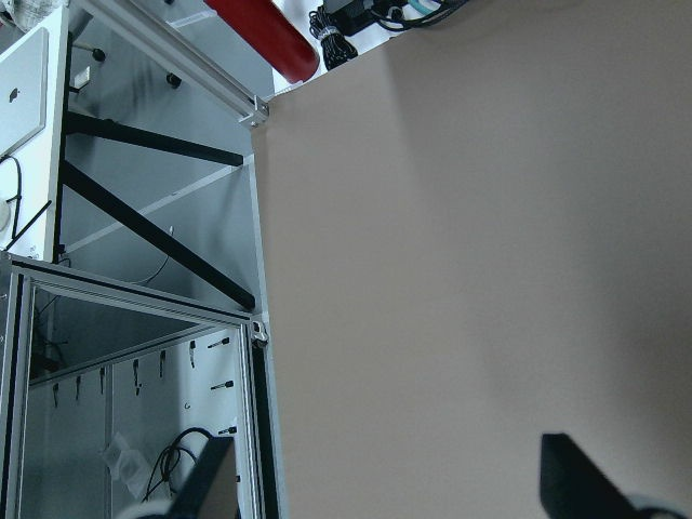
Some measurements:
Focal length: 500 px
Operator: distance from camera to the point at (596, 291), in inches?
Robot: ~19.9 in
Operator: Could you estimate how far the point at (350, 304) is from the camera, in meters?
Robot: ~0.630 m
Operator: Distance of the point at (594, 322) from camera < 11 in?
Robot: No
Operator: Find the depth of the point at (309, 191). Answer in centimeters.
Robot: ~70.0 cm
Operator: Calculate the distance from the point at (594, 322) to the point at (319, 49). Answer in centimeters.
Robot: ~61.9 cm
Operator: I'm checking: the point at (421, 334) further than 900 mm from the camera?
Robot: No
